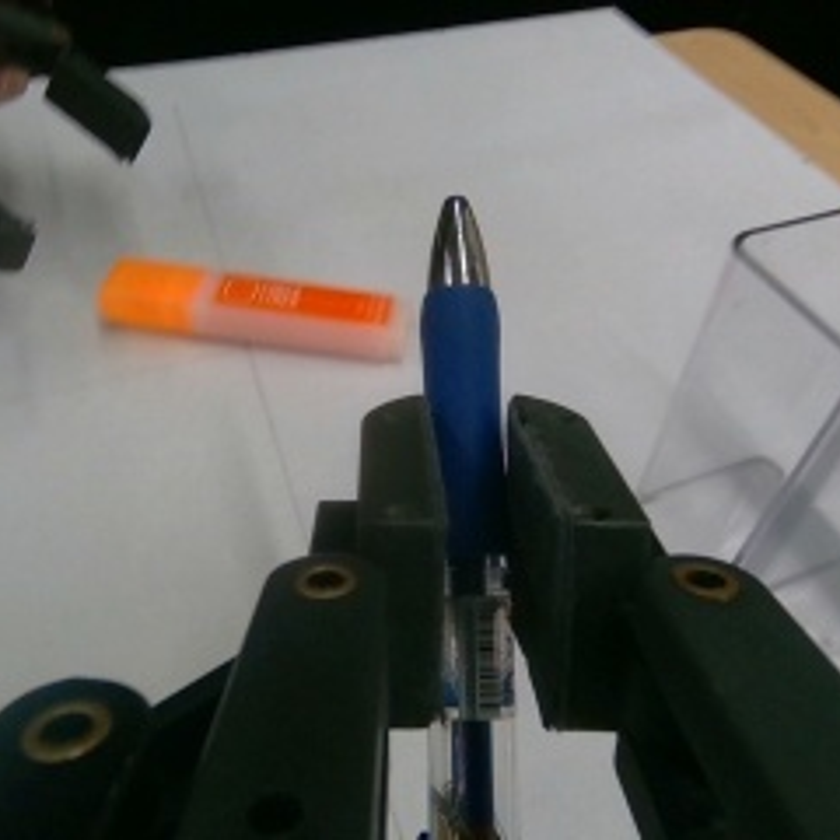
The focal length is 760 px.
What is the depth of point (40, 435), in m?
0.257
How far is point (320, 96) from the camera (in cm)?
41.9
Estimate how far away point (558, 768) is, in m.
0.190
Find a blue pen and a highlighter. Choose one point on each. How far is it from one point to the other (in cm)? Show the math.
Blue pen: pixel (470, 775), depth: about 8.7 cm
Highlighter: pixel (176, 299), depth: about 27.9 cm
Difference in the image plane: about 12.4 cm
Depth difference = 27.9 - 8.7 = 19.2 cm
Straight-line distance = sqrt(difference in the image plane^2 + depth difference^2) = sqrt(12.4^2 + 19.2^2) = 22.9 cm
